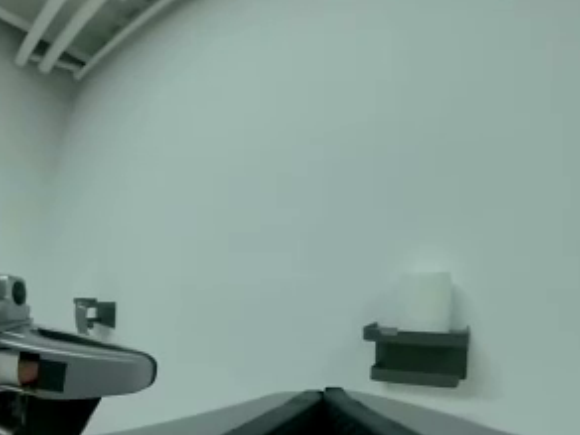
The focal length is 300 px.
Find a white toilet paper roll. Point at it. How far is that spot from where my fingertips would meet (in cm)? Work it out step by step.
Where the fingertips would meet: pixel (307, 378), depth ≈ 10.7 cm
White toilet paper roll: pixel (424, 294), depth ≈ 46.1 cm
Forward = object depth - fingertip depth = 46.1 - 10.7 = 35.4 cm
Right of the fingertips ≈ 16.4 cm
Down from the fingertips ≈ 3.9 cm
Total distance = √(forward² + right² + down²) = √(35.4² + 16.4² + 3.9²) = 39.2 cm
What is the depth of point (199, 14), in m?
1.104
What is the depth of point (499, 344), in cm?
46.1
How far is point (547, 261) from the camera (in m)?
0.450
